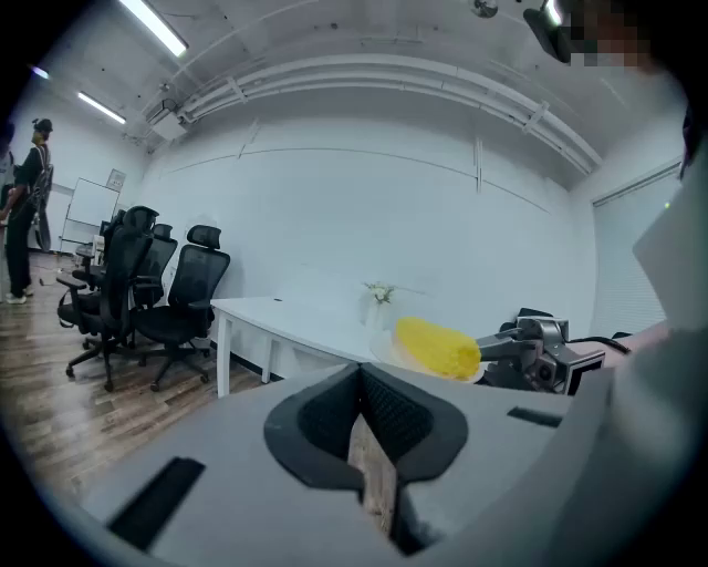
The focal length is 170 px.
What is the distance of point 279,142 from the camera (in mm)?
1392

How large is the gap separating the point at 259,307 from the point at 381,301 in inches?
29.60

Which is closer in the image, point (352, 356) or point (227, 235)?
point (352, 356)

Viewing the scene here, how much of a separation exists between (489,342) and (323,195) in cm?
147.0

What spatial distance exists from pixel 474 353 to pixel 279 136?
2.31 metres

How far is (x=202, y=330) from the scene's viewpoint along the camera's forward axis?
964 mm

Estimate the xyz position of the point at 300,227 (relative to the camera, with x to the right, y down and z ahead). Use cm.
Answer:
(-46.8, -46.7, 132.9)

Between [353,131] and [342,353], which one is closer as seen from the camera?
[342,353]

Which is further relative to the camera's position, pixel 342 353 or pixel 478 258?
pixel 478 258

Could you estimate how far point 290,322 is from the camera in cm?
79.9

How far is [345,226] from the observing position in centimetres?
128.3

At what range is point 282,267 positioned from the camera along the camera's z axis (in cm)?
134.2

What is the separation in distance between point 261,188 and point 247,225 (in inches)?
15.39

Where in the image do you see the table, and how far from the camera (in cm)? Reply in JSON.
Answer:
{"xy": [288, 316], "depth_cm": 88.8}

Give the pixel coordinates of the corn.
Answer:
(439, 346)

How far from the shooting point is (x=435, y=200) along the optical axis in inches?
47.41

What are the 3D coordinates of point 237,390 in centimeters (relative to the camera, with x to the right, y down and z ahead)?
(-95.7, 86.6, 104.4)

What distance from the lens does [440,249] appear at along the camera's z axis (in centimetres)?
119.8

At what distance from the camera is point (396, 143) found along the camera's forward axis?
1.25 metres

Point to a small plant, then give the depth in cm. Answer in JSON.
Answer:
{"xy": [381, 294], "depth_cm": 106.6}
